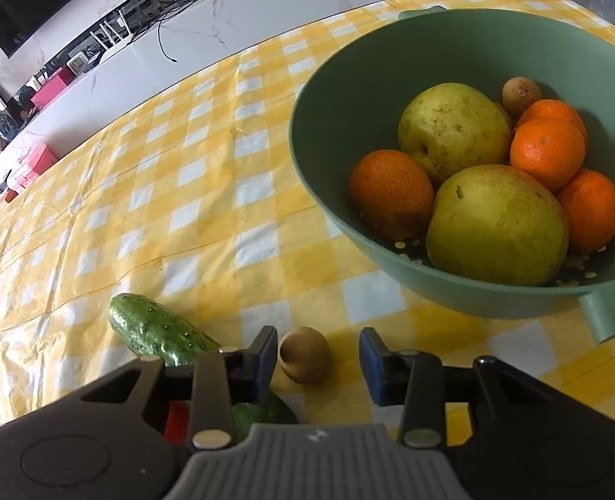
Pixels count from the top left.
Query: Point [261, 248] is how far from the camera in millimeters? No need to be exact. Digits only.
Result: 226
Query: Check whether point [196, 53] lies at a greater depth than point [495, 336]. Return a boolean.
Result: true
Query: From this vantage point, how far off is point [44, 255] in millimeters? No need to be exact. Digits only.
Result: 345
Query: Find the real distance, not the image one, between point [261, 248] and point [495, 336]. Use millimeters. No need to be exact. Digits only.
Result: 146
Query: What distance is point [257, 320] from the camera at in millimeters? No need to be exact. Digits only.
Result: 200
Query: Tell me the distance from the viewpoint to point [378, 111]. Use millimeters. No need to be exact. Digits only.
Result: 198
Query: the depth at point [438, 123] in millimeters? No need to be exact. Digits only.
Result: 158
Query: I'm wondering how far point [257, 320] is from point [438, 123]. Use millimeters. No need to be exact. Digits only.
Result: 143
